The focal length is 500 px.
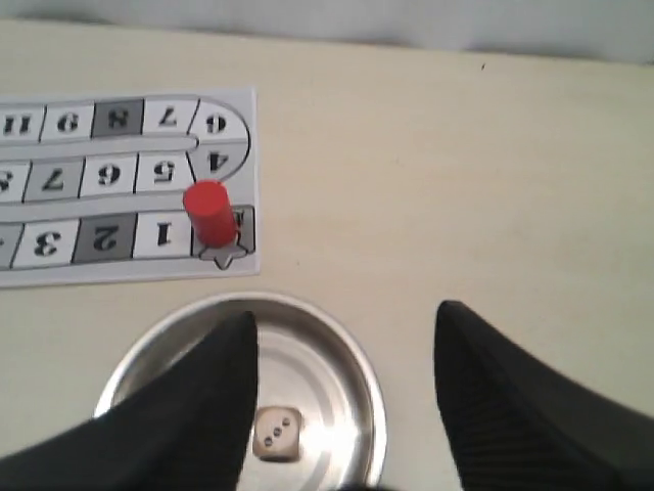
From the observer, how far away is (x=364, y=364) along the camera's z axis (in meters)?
0.337

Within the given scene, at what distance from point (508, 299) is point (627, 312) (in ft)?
0.309

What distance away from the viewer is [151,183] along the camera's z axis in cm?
45.3

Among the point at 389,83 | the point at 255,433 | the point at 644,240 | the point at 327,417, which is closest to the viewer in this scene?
the point at 255,433

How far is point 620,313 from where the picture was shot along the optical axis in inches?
15.88

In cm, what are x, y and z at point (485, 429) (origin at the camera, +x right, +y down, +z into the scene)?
(2.7, 3.5, 8.7)

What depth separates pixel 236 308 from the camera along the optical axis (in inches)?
14.11

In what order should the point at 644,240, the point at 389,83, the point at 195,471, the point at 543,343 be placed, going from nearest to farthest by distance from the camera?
the point at 195,471 → the point at 543,343 → the point at 644,240 → the point at 389,83

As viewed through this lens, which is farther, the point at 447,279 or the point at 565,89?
the point at 565,89

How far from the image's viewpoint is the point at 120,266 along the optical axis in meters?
0.409

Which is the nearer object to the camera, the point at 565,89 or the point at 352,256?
the point at 352,256

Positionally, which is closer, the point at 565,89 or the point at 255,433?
the point at 255,433

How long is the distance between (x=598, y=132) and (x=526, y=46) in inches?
4.90

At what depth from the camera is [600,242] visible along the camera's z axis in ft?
1.435

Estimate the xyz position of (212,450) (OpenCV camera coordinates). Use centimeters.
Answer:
(-1.8, 3.6, 8.2)

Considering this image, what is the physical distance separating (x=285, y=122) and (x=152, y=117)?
0.425ft

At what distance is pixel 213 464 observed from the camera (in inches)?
3.23

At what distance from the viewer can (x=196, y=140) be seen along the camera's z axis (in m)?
0.481

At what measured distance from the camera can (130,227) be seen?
0.429m

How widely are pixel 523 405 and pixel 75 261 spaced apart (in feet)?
1.345

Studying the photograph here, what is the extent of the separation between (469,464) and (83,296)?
1.209 feet

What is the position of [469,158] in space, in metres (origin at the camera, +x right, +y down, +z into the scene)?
(0.136, -0.064, 0.481)

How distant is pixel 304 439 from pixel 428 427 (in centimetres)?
8.7
